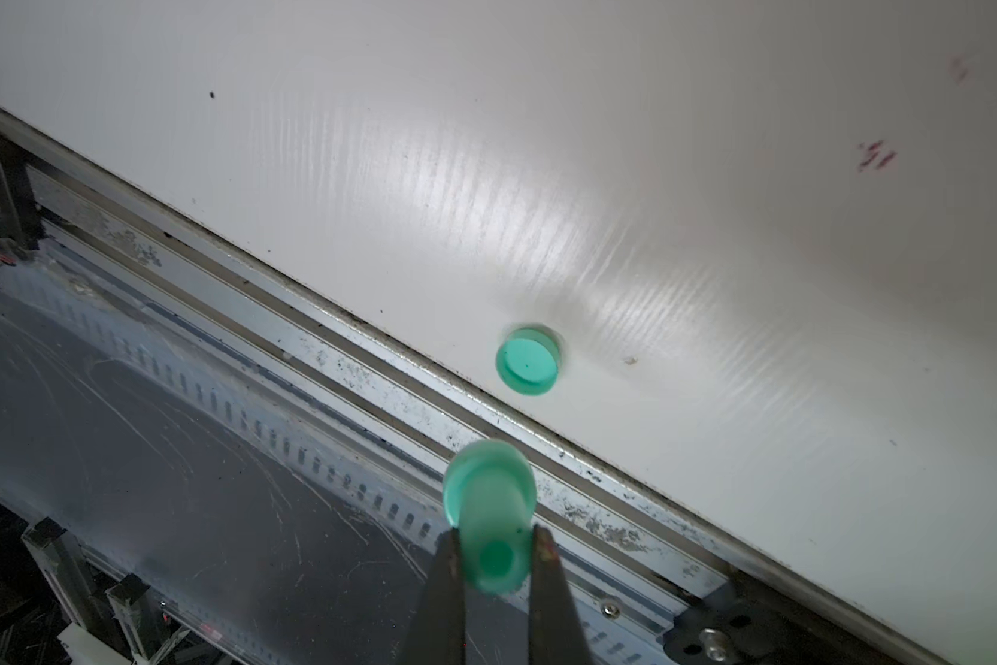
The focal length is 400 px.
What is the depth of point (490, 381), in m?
0.182
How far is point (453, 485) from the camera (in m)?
0.120
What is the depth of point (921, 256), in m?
0.116
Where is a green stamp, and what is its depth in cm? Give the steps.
Position in the image: (489, 511)
Edge pixels: (489, 439), (489, 593)
Apparent span = 593 - 439 = 154 px
True span: about 4.0 cm
Depth = focal length * true span / apparent span = 400 * 4.0 / 154 = 10.4 cm
